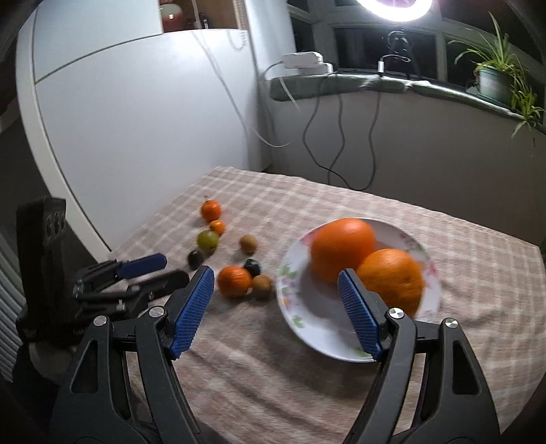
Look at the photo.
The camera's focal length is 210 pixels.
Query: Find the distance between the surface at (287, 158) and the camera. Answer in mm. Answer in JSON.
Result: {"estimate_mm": 720}
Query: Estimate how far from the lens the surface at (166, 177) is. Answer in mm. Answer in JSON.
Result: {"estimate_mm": 444}
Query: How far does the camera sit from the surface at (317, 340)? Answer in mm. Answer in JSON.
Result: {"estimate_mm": 156}
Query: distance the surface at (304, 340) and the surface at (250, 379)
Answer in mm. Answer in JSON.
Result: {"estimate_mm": 67}
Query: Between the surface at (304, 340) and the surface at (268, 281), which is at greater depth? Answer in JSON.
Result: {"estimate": "surface at (268, 281)"}
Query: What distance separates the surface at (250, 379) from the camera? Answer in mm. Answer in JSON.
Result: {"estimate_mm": 152}
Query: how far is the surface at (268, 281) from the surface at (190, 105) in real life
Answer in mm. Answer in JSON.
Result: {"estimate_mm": 451}
